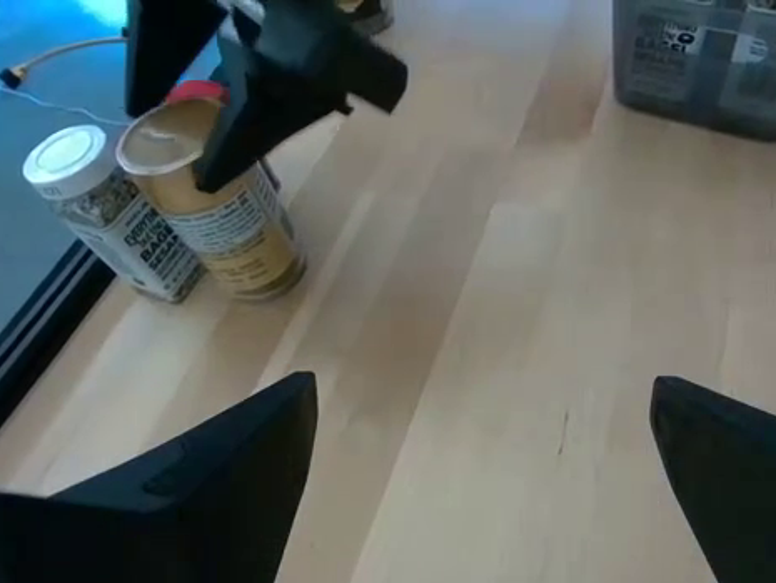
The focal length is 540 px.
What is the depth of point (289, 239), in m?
0.327
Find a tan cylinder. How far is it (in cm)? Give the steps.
Location: (229, 223)
Edges: (151, 113), (293, 286)
Size in pixels = sqrt((293 - 151)^2 + (286 - 113)^2) = 224 px
Actual size: about 12.1 cm
Distance from the camera = focal length * actual size / size in pixels = 540 * 12.1 / 224 = 29.2 cm
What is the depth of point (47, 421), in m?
0.316
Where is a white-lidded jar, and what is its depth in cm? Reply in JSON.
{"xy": [74, 174], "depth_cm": 26.9}
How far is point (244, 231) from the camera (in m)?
0.291
